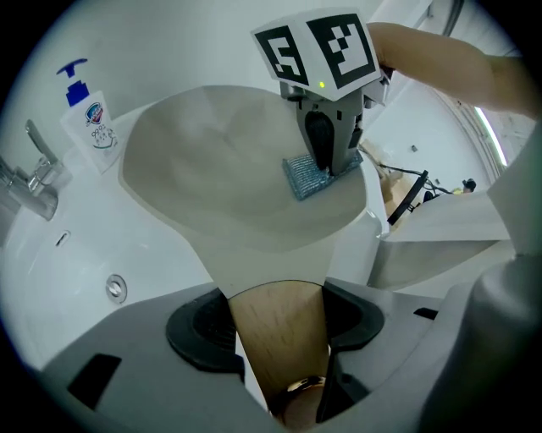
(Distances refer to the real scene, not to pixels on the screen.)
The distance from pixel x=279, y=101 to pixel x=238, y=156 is 14.9 centimetres.
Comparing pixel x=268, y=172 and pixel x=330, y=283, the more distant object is pixel x=268, y=172.
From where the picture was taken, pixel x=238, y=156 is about 21.7 centimetres away.
